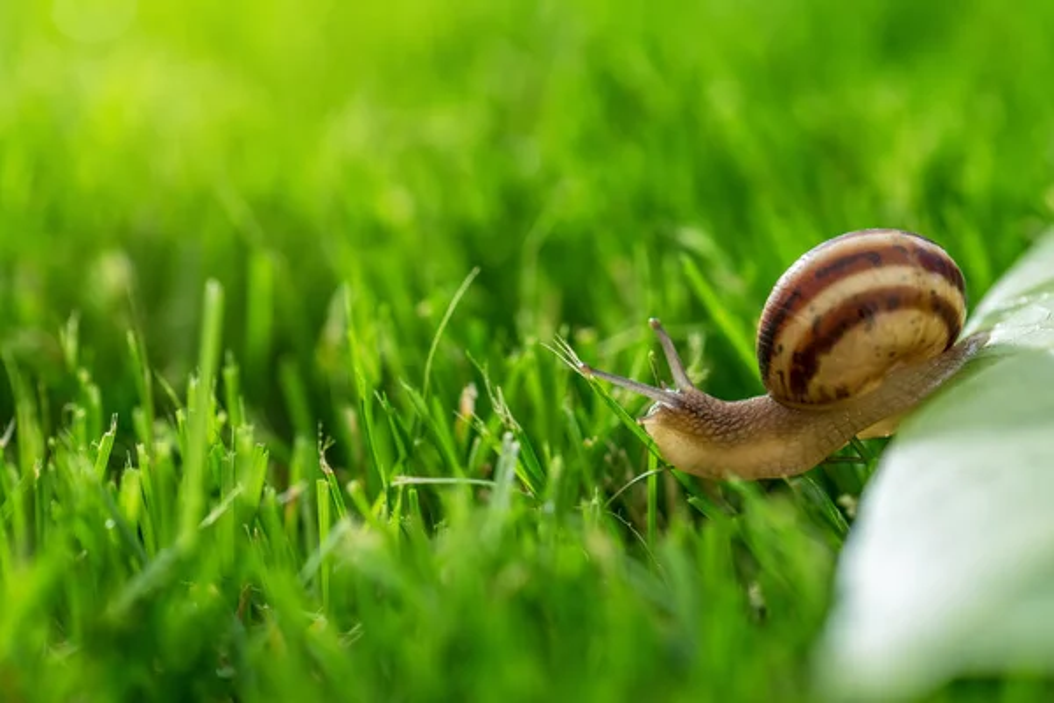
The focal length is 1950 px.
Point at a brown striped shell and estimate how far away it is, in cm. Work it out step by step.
Location: (858, 315)
Edge pixels: (761, 368), (954, 262)
Size in pixels = √((954 - 761)² + (368 - 262)²) = 220 px
Physical size ≈ 2.2 cm
Distance = focal length × physical size / size in pixels = 1950 × 2.2 / 220 = 19.5 cm
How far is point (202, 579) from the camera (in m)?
0.169
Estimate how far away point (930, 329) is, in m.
0.196
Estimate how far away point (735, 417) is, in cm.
19.7
